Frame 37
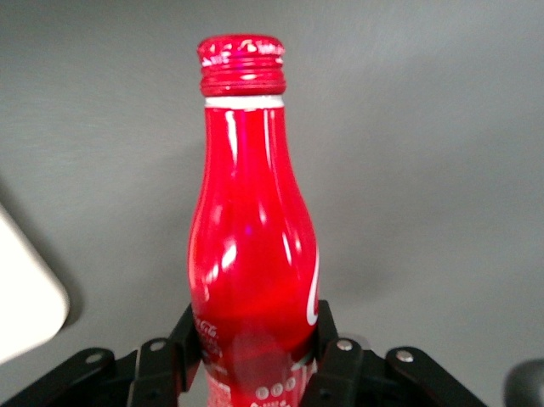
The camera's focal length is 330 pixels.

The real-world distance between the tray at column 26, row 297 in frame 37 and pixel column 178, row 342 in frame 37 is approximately 228 millimetres.
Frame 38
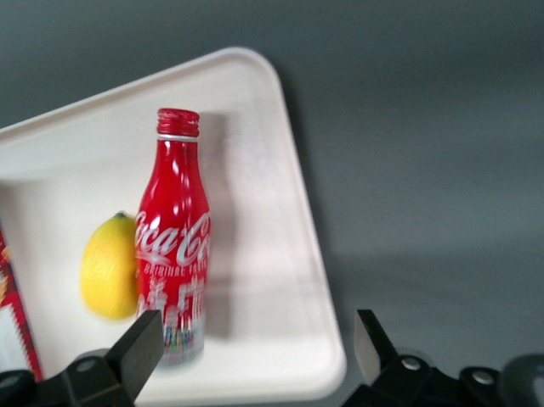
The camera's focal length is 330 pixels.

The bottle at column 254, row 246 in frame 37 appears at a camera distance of 110 millimetres.
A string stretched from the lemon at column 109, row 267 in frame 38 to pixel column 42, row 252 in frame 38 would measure 118 millimetres.
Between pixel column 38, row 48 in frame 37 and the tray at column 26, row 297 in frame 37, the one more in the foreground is pixel column 38, row 48 in frame 37.
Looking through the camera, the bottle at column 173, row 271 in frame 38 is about 225 millimetres away.
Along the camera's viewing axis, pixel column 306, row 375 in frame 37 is 130 millimetres out.
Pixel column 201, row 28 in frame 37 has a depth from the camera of 229 millimetres.
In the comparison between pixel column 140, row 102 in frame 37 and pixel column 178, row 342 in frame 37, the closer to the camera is pixel column 178, row 342 in frame 37.
